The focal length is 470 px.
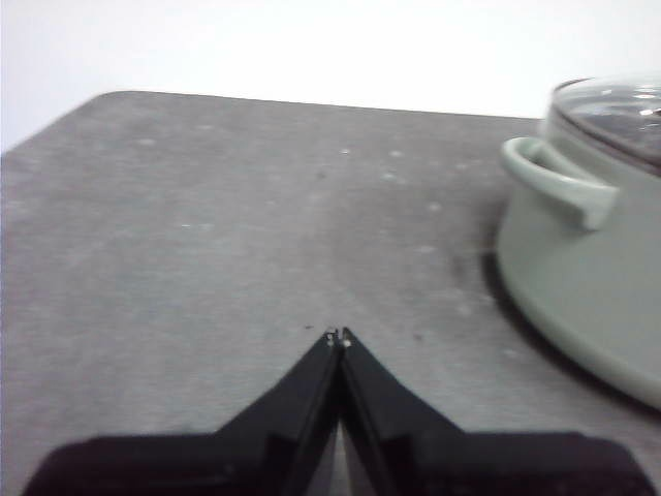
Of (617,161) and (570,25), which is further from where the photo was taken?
(570,25)

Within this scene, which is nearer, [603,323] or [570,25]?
[603,323]

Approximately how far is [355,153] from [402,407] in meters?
0.518

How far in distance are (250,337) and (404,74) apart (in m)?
0.572

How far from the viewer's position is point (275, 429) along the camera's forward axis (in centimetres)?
8.0

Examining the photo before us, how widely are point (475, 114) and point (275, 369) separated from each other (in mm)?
612

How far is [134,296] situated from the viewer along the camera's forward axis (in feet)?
1.066

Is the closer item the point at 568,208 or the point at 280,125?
the point at 568,208

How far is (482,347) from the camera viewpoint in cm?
30.6

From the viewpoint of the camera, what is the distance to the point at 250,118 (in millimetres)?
667

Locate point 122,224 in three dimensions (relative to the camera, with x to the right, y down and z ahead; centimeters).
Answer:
(-18.3, -2.0, 40.1)

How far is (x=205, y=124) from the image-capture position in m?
0.631

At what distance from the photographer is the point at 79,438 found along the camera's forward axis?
23.5cm

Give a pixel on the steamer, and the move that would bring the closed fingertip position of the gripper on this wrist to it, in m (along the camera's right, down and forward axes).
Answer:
[589,259], offset (0.133, -0.021, 0.118)

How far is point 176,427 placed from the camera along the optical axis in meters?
0.244

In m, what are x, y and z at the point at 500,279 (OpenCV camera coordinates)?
(0.129, 0.024, 0.373)

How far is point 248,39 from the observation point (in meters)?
0.700

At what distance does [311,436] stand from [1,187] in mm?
480
